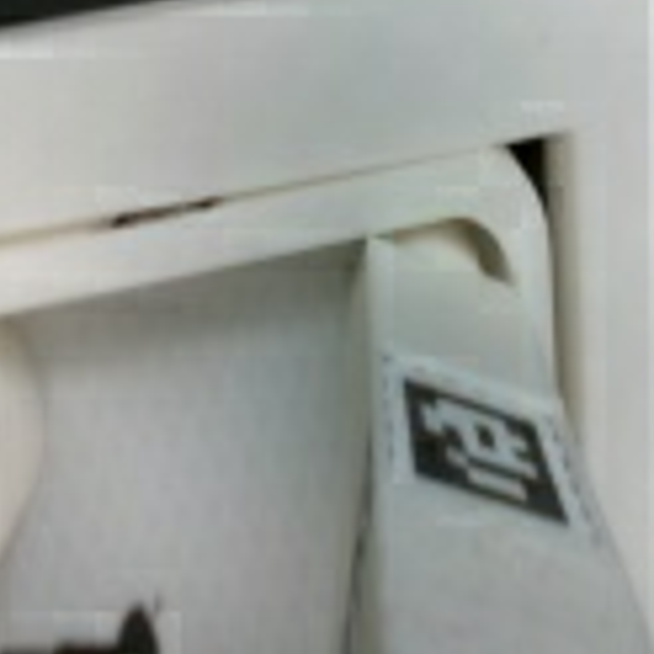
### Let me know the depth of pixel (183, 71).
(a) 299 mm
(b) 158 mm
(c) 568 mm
b

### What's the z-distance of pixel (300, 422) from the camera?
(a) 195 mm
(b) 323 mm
a

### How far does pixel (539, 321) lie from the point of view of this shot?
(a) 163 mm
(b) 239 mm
a

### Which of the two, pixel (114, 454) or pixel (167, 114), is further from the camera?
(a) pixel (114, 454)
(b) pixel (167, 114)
a

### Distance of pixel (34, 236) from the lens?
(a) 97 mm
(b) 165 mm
b

